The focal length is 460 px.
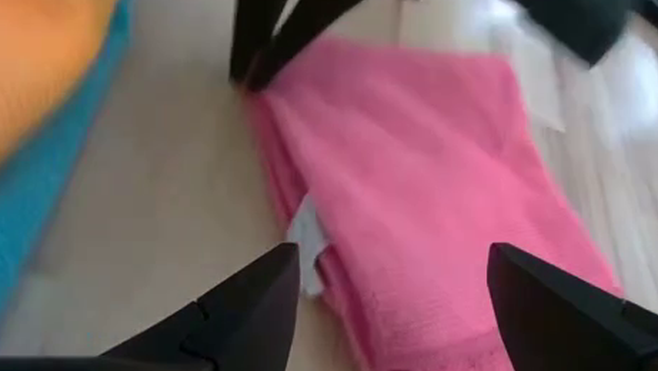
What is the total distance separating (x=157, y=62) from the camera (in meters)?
0.173

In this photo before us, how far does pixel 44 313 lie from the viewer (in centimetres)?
12.1

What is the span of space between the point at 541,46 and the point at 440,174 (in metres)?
0.205

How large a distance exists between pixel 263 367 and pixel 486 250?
0.138 m

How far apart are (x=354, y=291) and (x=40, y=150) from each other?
101 millimetres

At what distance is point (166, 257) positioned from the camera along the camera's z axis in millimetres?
142

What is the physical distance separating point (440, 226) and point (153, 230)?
109 mm

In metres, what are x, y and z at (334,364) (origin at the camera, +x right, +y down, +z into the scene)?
(0.002, 0.058, 0.151)

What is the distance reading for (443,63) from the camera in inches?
9.56

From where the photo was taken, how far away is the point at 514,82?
27.3 cm

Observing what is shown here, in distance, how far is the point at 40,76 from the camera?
0.377 ft

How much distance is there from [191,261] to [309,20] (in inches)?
3.54

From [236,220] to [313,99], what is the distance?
6.5 cm

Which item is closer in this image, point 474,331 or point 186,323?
point 186,323

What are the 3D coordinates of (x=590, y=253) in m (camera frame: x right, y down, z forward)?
(0.134, 0.035, 0.229)

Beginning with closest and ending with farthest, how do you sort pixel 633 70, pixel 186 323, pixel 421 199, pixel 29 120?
1. pixel 186 323
2. pixel 29 120
3. pixel 421 199
4. pixel 633 70

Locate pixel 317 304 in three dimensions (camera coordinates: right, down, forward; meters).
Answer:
(-0.004, 0.040, 0.158)

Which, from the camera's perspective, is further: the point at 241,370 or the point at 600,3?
the point at 600,3

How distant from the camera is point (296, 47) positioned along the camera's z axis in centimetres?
17.1

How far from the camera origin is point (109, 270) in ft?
0.437

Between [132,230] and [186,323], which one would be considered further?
[132,230]

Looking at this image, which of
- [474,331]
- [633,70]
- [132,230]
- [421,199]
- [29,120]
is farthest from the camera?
[633,70]

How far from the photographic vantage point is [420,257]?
17.2 centimetres
